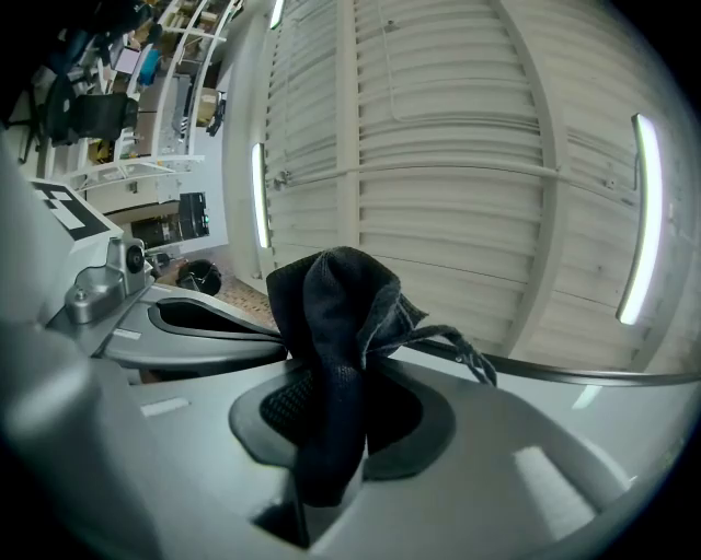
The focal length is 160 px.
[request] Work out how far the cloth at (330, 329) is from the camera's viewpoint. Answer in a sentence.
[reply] I'd estimate 87 mm.
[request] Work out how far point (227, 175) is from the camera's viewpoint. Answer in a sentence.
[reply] I'd estimate 1835 mm.
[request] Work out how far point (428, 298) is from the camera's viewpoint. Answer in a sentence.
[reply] I'd estimate 1189 mm.
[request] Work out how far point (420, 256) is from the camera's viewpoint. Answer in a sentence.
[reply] I'd estimate 1144 mm.
